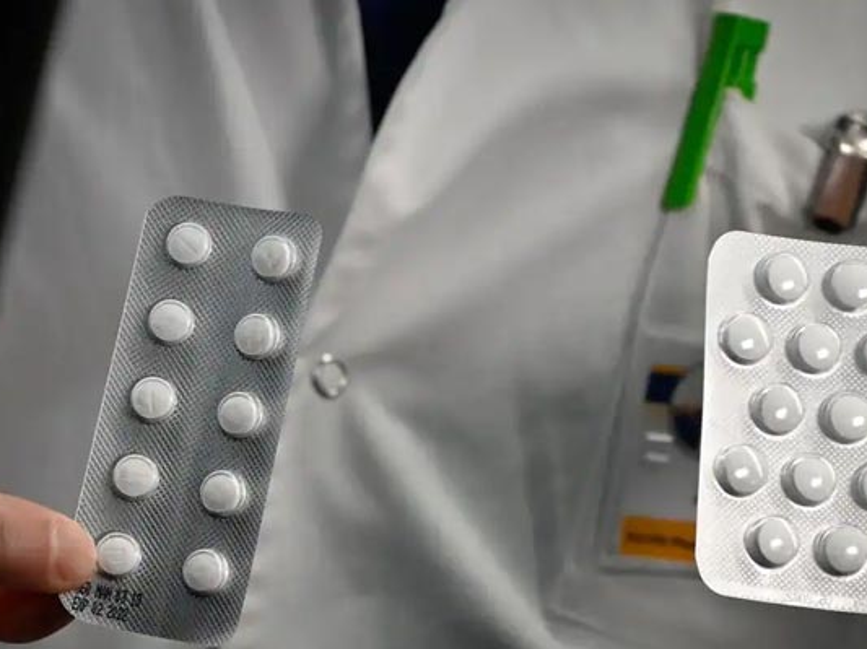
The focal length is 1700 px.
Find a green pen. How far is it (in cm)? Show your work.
Position in the image: (710, 98)
Opposite edges: (669, 210), (747, 17)
Size in the image = √((747 − 669)² + (210 − 17)²) = 208 px
True size ≈ 5.3 cm
Depth = focal length × true size ÷ size in the image = 1700 × 5.3 ÷ 208 = 43.3 cm
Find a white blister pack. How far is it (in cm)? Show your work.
Position in the image: (194, 418)
Opposite edges: (148, 633), (236, 207)
Size in the image = √((236 − 148)² + (633 − 207)²) = 435 px
True size ≈ 9.6 cm
Depth = focal length × true size ÷ size in the image = 1700 × 9.6 ÷ 435 = 37.5 cm
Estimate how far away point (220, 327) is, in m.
0.378
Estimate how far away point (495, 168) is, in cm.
43.9
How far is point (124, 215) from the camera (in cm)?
43.7
